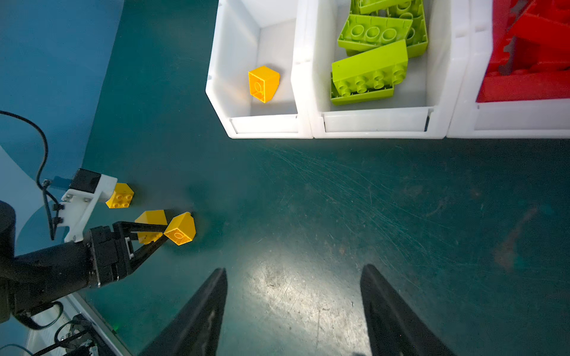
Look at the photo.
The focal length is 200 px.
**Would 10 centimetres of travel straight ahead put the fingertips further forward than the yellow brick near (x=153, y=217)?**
no

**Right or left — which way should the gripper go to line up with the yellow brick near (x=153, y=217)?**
left

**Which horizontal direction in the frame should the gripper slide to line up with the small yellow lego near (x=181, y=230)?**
left

